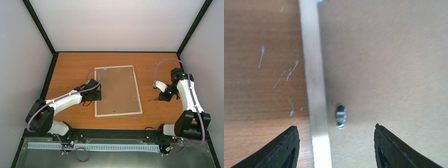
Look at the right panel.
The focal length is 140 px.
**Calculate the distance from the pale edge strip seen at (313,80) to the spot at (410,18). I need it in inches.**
approximately 4.7 in

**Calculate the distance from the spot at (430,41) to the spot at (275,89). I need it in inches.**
approximately 6.7 in

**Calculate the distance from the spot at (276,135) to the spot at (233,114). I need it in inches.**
approximately 1.7 in

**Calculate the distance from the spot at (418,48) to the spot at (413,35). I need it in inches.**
approximately 0.6 in

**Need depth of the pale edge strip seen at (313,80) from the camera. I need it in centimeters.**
approximately 12.1 cm

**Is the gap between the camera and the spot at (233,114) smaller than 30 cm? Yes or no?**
yes

